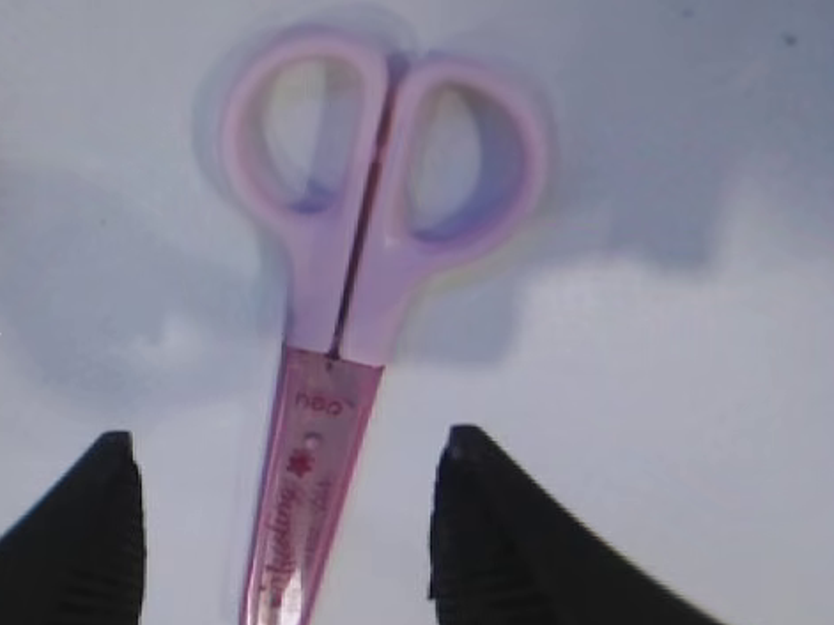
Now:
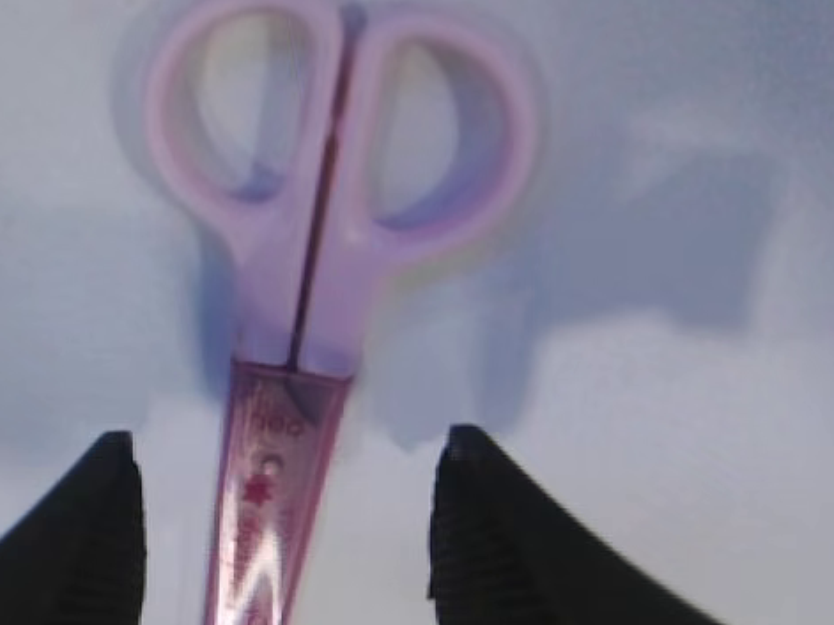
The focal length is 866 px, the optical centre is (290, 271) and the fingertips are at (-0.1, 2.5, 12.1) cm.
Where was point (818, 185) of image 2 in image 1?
[786, 210]
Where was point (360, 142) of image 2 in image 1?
[398, 167]
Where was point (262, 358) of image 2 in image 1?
[309, 346]
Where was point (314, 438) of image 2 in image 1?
[350, 417]
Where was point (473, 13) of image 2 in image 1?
[497, 64]
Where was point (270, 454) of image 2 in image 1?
[311, 430]
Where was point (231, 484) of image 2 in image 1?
[276, 455]
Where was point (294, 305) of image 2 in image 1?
[339, 300]
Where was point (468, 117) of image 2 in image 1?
[490, 150]
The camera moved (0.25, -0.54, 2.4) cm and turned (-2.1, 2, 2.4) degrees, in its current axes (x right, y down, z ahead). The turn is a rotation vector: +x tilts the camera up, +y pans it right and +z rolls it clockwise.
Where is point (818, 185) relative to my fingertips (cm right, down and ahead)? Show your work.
Same point in image 1: (786, 210)
Lens distortion: small
Corrected for the turn = (786, 210) rotated by (2.1, -2, -2.4) degrees = (745, 160)
Parallax in x = 745 − 818 = -73 px
Pixels from centre = 745 − 290 = 455 px
Depth = (focal length × move right − pixels from centre × move ahead) / parallax = (866 × 0.25 − 455 × 2.4) / (-73) = (216.5 − 1092) / (-73) = -875.5 / (-73) = 12.0 cm
Right of the camera = (x − centre x) × depth / focal length = (818 − 290) × 12.0 / 866 = 7.3 cm
Down from the camera = (y − centre y) × depth / focal length = (185 − 271) × 12.0 / 866 = -1.2 cm
Offset = (right, down, depth) − fingertips = (7.3, -1.2, 12.0) − (-0.1, 2.5, 12.1) = (7.4, -3.7, -0.1) cm
Between the fingers? no
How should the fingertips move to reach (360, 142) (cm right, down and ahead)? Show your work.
Same point in image 1: (398, 167)
Lens distortion: small, but the parallax is too slight for a reliable depth
Depth ≈ 12.0 cm
Right of the camera = (x − centre x) × depth / focal length = (360 − 290) × 12.0 / 866 = 1.0 cm
Down from the camera = (y − centre y) × depth / focal length = (142 − 271) × 12.0 / 866 = -1.8 cm
Offset = (right, down, depth) − fingertips = (1.0, -1.8, 12.0) − (-0.1, 2.5, 12.1) = (1.1, -4.3, -0.1) cm
Between the fingers? no
